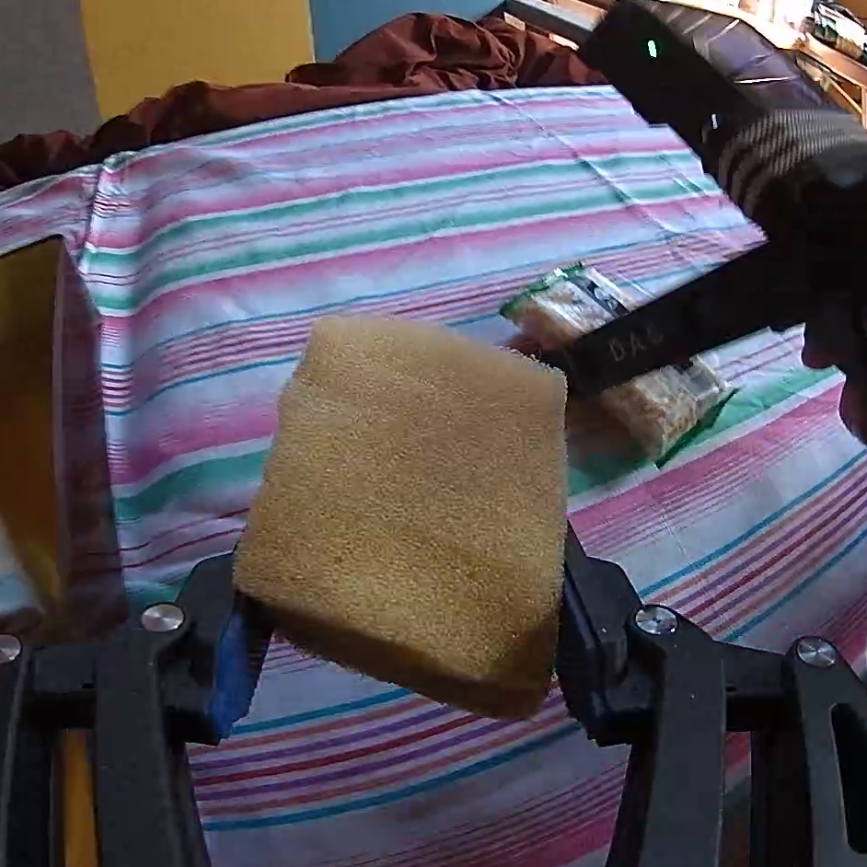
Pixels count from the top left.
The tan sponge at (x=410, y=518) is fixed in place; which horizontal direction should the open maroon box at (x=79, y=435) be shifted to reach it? Right.
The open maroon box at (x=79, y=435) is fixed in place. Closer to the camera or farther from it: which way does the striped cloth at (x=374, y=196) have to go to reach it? Closer.
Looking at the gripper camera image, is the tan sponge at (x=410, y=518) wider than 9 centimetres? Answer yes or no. No.
